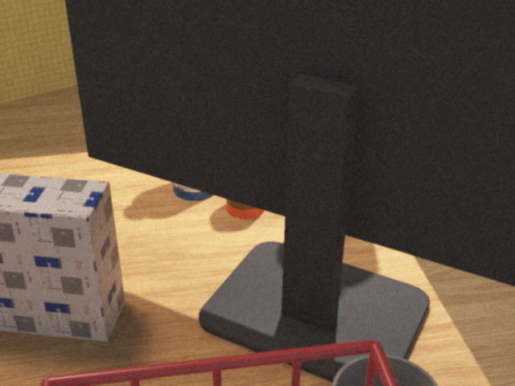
Determine the distance from the monitor located at (356, 145) to point (121, 210). Measure in inches. Format: JSON
=> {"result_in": 16.0}
Along the optical axis, what's the offset from the monitor located at (356, 145) to point (89, 151) in inches? Format: JSON
=> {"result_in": 6.9}
From where this photo was taken, how far away is point (297, 327) in inches? Format: JSON
=> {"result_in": 28.6}
Ranking point (150, 83) and point (121, 210) by distance from the camera, which comes out farther? Format: JSON
=> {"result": "point (121, 210)"}
Out of point (299, 289) and point (362, 364), which is closer in? Format: JSON
=> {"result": "point (362, 364)"}
What's the z-distance of point (94, 249) from the camera in inches? Format: JSON
=> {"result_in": 25.9}
